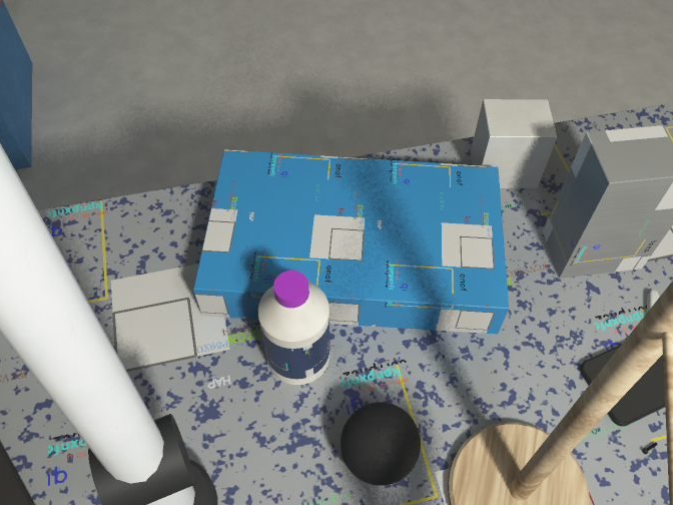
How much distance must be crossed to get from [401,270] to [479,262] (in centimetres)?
8.2

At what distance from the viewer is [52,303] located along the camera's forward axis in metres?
0.333

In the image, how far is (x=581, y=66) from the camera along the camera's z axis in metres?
2.321

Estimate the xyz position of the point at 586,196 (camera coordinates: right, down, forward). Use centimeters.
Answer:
(24.7, -5.5, 66.6)

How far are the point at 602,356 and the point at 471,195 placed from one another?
0.218 meters

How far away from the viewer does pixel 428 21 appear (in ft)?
8.020

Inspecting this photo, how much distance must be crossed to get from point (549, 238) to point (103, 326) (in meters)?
0.497

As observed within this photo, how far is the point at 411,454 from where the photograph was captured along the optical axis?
0.591m

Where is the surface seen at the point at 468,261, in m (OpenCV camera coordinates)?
(0.136, 0.009, 0.701)

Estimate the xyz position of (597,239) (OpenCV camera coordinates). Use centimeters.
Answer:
(27.0, -1.3, 69.7)

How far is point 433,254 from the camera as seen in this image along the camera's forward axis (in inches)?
27.79

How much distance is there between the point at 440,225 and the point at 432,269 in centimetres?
5.6

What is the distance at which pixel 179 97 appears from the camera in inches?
87.57

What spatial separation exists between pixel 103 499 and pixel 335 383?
266 millimetres

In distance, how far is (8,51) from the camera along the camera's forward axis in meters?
2.055

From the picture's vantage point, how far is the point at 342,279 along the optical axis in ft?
2.261

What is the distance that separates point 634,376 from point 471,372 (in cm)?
32.4

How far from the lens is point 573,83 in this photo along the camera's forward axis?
7.461 ft
